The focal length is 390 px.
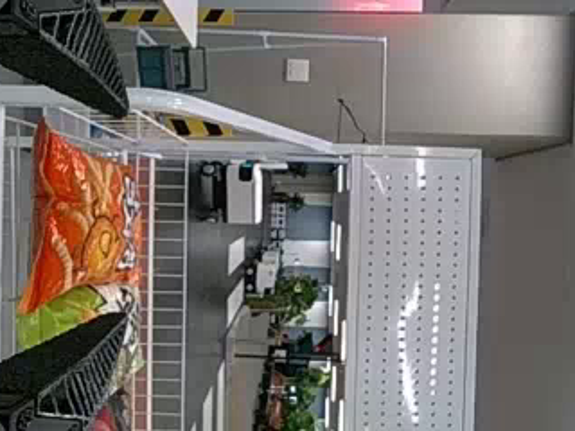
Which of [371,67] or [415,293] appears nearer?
[415,293]

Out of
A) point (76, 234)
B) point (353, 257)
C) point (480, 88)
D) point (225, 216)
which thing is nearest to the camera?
point (76, 234)

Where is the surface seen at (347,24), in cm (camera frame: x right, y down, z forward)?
(33.6, -107.3, 217.0)

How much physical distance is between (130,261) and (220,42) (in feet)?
6.650

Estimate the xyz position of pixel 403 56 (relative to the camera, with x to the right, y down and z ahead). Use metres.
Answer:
(0.644, -0.885, 2.160)

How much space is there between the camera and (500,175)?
9.420ft

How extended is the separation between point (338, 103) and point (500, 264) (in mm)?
1722

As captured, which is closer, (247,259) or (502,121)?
(502,121)

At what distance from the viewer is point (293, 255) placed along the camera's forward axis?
1309.6cm

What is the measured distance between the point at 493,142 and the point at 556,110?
0.346 metres

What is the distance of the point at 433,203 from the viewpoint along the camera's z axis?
582 millimetres

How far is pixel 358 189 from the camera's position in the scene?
0.579 meters

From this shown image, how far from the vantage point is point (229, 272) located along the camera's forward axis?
23.740 feet

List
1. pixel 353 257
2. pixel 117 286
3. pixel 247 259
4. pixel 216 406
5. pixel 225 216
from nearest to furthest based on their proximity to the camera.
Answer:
pixel 117 286
pixel 353 257
pixel 225 216
pixel 216 406
pixel 247 259

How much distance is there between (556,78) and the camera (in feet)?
6.981

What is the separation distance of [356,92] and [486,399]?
2.489 meters

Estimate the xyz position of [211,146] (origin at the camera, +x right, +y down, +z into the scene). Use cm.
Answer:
(-11.4, -10.3, 57.9)

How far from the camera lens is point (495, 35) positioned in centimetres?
213.4

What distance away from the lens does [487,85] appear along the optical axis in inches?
84.39

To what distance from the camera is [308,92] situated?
2.194 meters

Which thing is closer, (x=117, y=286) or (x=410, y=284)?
(x=117, y=286)

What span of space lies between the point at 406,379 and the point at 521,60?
86.27 inches

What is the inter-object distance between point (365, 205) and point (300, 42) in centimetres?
186.0
